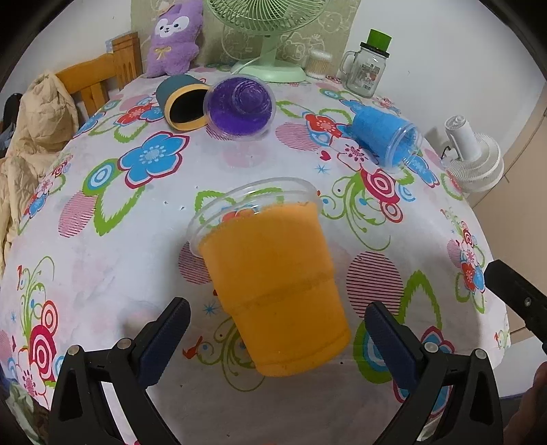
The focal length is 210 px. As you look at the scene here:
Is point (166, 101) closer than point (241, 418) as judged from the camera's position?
No

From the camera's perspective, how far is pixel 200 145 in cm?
20.5

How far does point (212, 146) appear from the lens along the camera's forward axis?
206mm

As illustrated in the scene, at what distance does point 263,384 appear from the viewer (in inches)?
4.22

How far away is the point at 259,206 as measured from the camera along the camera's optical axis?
0.288ft

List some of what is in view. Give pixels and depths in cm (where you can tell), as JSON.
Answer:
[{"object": "green fan", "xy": [270, 30]}, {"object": "orange cup", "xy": [273, 284], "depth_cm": 8.2}, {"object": "table", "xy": [239, 160], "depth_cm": 19.9}]

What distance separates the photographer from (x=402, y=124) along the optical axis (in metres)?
0.183

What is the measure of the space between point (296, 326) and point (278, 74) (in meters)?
0.458

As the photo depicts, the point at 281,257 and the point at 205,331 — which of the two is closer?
the point at 281,257

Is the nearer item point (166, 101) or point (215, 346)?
point (215, 346)

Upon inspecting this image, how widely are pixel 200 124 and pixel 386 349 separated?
11.18 inches

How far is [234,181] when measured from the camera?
18.4cm

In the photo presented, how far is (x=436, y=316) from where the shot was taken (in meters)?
0.144

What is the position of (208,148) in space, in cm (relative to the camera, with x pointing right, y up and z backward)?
(-7.2, 9.8, -20.4)

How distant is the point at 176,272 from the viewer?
0.135 m

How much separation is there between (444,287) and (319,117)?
0.281 metres

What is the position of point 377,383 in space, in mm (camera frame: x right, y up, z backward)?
(74, -104, -112)

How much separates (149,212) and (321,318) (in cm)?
15.6
